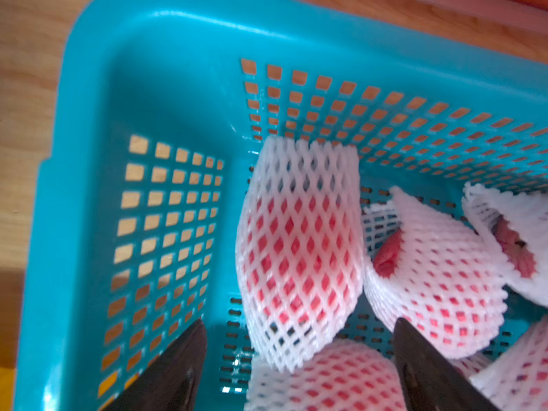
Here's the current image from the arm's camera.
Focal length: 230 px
Estimate how much forward motion is left before the fingertips come level with the blue basket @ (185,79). A rough figure will do. Write numbers in words.
five centimetres

Determine the left-right offset of the blue basket from the fingertips. A rough figure will do. Write numbers in words.
five centimetres to the left

For the hand to aim right at the blue basket, up or down according to its camera?
up

